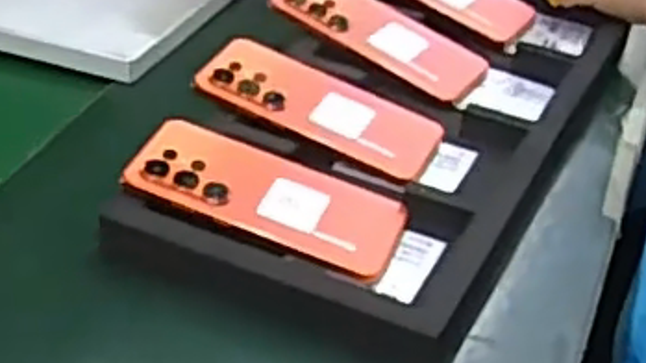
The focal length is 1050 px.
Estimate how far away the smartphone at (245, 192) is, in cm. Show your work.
Edges: (137, 152), (395, 250)
Actual size parallel to the image plane ≈ 17.3 cm
Apparent size = sqrt((395 - 137)^2 + (250 - 152)^2) = 276 px
Depth = focal length * actual size / apparent size = 1050 * 17.3 / 276 = 65.8 cm
